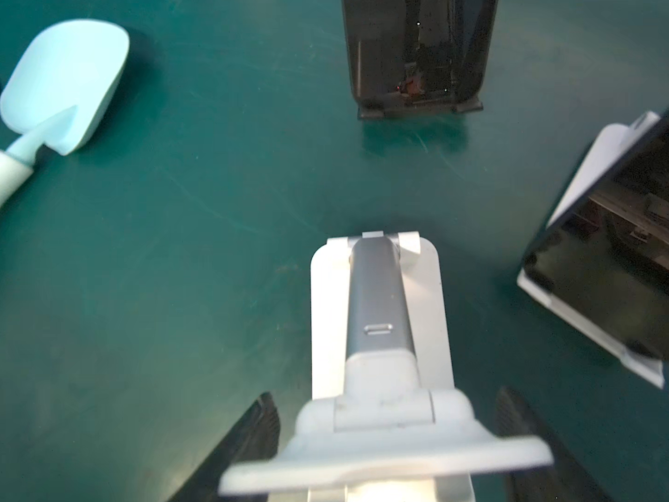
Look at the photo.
The camera sees pixel column 331, row 410 at a depth of 8cm.
From the viewpoint of this photo, the white plastic phone stand at column 381, row 359 is 9cm away.
From the lens, pixel column 662, row 281 is about 10cm away.
The depth gap between pixel column 550, row 307 and the farther pixel column 313, row 90 is 7cm.
Pixel column 519, row 341 is more remote from the camera than pixel column 306, row 443 by 7cm.
Pixel column 532, row 34 is at a depth of 18cm.
